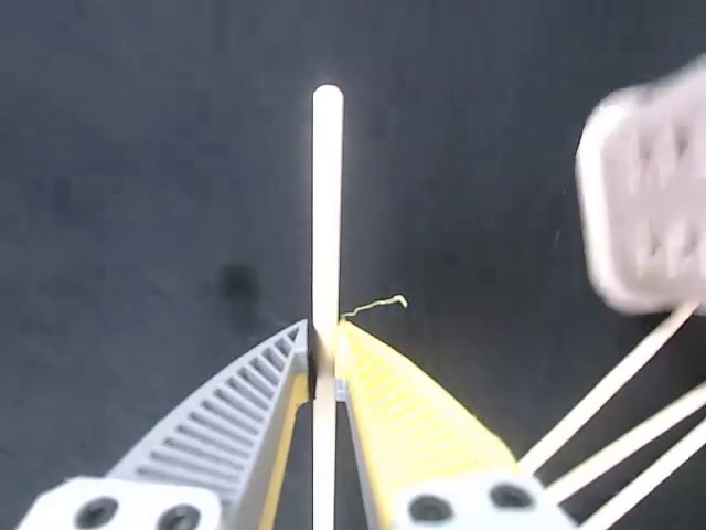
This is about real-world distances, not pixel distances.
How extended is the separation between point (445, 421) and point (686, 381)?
0.498 ft

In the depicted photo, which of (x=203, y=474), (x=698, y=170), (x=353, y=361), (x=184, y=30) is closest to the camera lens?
(x=203, y=474)

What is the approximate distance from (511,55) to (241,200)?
4.48 inches

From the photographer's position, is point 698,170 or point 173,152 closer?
point 698,170

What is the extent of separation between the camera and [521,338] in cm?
19.1

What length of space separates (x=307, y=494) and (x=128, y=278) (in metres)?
0.105

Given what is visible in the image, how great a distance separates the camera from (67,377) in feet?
0.622

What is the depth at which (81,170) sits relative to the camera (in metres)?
0.187

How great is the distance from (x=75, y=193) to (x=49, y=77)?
0.043 meters

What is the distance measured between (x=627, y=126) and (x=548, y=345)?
0.269 feet

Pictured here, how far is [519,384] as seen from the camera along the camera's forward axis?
0.627 feet

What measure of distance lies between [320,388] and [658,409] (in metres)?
0.143

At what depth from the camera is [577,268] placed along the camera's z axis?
190 mm

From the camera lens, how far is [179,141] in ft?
0.613

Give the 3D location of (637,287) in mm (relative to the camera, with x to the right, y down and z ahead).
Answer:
(106, 10, 180)

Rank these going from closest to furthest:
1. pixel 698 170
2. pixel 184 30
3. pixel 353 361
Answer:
1. pixel 353 361
2. pixel 698 170
3. pixel 184 30

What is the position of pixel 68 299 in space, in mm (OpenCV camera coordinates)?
(-102, 15, 189)

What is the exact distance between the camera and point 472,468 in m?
0.080

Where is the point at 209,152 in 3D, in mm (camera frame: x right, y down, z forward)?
(-49, -39, 187)

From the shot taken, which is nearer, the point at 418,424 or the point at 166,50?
the point at 418,424

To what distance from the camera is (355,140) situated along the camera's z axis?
187 mm

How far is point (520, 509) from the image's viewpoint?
0.237ft

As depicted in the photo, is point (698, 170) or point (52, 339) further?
point (52, 339)
